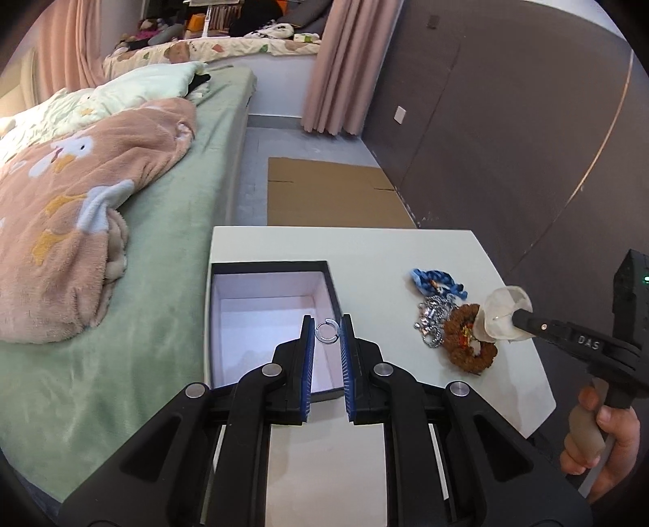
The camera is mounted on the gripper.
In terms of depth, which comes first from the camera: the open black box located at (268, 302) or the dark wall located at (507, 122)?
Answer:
The open black box
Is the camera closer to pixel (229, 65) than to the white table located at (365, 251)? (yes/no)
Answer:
No
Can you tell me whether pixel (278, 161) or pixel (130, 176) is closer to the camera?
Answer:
Pixel (130, 176)
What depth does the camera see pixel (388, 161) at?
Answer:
138.2 centimetres
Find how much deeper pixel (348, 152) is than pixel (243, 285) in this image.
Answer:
129.8 centimetres
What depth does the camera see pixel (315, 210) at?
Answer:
107.6 centimetres
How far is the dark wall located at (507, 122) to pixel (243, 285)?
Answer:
92.9 centimetres
